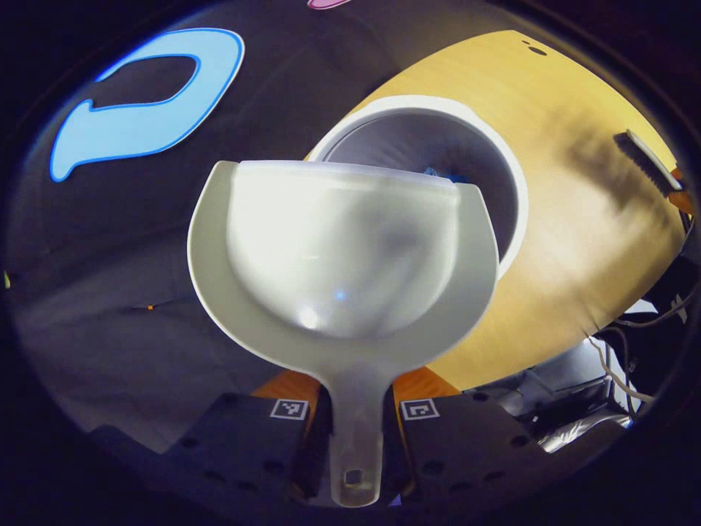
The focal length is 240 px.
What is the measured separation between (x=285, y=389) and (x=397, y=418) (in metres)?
0.054

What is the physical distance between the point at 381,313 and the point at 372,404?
2.48 inches

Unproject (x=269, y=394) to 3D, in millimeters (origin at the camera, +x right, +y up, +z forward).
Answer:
(-37, -67, 85)

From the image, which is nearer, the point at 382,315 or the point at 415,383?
the point at 415,383

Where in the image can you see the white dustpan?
(339, 256)

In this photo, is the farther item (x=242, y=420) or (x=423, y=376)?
(x=423, y=376)

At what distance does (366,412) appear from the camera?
9.0 centimetres

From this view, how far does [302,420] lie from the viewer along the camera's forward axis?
0.062 m

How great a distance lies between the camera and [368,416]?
0.089 meters

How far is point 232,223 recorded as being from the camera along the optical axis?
0.134 m

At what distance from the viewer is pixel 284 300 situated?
0.138m

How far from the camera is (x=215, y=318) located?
0.333 ft

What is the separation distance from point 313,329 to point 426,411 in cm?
9.0

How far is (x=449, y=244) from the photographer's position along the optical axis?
141 millimetres

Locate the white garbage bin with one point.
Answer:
(515, 190)

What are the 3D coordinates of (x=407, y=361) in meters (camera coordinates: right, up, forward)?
(0.030, -0.059, 0.110)

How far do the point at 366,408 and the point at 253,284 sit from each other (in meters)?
0.103

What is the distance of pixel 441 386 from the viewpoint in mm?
89

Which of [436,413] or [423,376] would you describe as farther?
[423,376]
